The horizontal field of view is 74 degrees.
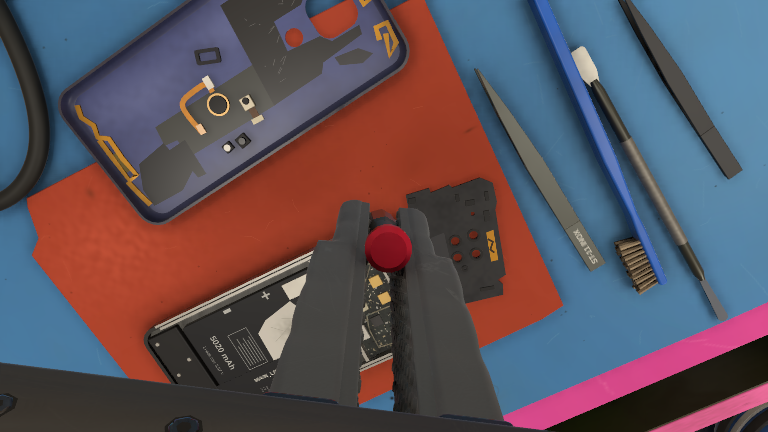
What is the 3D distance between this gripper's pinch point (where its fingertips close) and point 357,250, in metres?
0.051

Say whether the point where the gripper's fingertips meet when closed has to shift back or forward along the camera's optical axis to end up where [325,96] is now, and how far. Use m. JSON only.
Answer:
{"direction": "forward", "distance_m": 0.051}

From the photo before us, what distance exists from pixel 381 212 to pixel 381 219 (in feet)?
0.063

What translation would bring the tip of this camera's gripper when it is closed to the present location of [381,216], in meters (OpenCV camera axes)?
(0.001, -0.006, -0.019)

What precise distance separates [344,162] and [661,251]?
0.183m

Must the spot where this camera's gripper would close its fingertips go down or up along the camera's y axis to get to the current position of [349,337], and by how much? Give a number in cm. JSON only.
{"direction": "down", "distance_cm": 2.0}

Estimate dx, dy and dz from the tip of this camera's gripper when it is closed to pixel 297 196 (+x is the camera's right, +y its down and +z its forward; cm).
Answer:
(-4.4, -1.7, 6.6)

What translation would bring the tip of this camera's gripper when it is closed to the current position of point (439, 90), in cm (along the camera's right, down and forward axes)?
(3.0, -7.0, 5.1)

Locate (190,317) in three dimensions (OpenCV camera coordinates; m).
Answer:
(-0.109, 0.057, 0.291)

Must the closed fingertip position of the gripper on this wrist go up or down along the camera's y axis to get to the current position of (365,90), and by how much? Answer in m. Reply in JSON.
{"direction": "up", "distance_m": 0.068}

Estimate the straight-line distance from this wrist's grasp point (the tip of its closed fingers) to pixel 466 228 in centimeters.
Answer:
8.3

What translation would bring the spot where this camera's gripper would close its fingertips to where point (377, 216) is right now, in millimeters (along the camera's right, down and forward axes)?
(-1, -6, -15)

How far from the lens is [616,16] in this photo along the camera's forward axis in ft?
0.832

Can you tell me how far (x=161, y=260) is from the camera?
0.285 m

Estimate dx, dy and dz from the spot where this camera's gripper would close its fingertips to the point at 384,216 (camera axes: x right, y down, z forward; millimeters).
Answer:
(2, -6, -21)

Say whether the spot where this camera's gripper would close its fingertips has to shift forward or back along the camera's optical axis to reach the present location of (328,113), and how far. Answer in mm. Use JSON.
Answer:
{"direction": "forward", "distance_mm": 51}

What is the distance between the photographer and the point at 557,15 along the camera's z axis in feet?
0.832

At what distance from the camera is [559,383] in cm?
31.1

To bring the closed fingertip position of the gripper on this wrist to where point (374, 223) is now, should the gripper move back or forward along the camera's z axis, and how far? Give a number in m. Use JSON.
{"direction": "back", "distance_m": 0.023}
